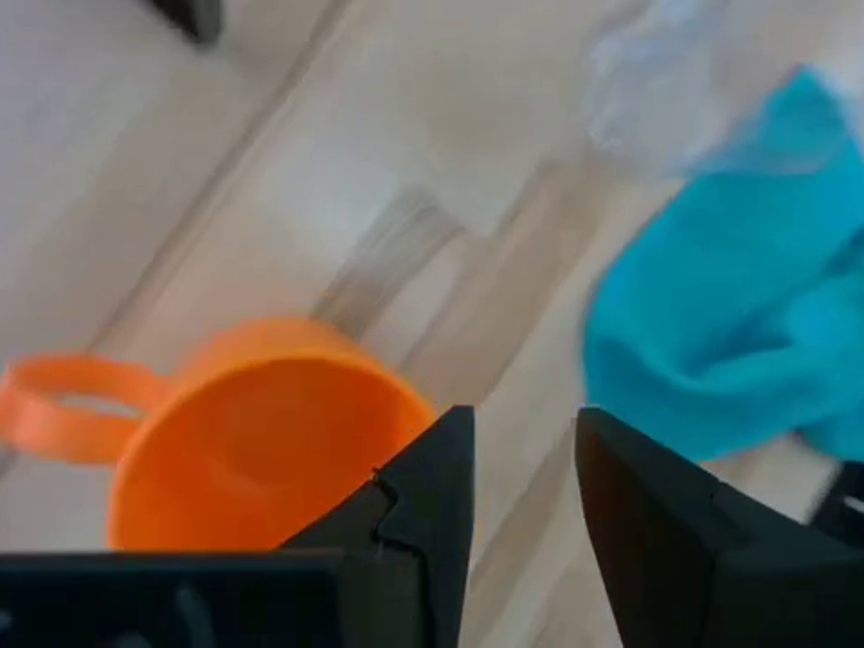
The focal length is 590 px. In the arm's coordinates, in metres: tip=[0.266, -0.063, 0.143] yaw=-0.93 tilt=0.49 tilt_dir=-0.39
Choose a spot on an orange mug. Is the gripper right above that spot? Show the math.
Orange mug: pixel (267, 431)
Where the gripper would land: (357, 344)
Offset right in the image ≈ -0.038 m
Offset up in the image ≈ -0.031 m
Image right, in the arm's axes = (cos(yaw), sin(yaw)) = (cos(-0.93), sin(-0.93)) = (0.598, -0.802)
Image up, in the arm's axes = (-sin(yaw), cos(yaw)) = (0.802, 0.598)
Move = offset right × image right + offset up × image up = -0.038 × (0.598, -0.802) + (-0.031) × (0.802, 0.598) = (-0.048, 0.012) m
New position = tip + move = (0.266, -0.063) + (-0.048, 0.012) = (0.218, -0.051) m
Distance to move = √((-0.048)² + 0.012²) = 0.049 m
Lined up (within 0.02 m)? 0.049 ≥ 0.02, so no
